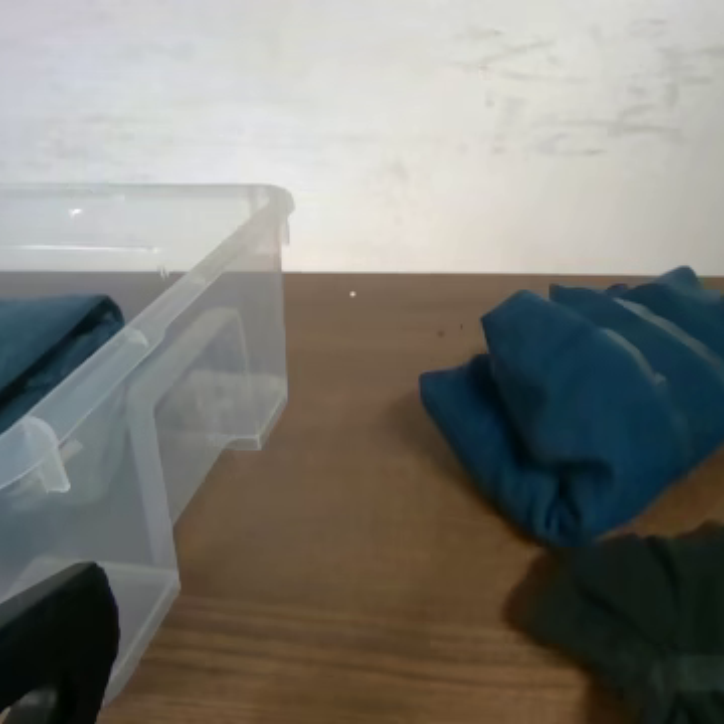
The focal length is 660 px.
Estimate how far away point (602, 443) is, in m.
0.288
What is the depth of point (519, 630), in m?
0.280
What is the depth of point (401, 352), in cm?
49.2
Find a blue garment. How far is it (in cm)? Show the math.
Pixel: (624, 373)
Endpoints: (539, 295), (682, 472)
Size in pixels = sqrt((682 - 539)^2 + (472 - 295)^2) = 228 px
Physical size ≈ 11.3 cm
Distance from the camera = focal length * physical size / size in pixels = 660 * 11.3 / 228 = 32.7 cm
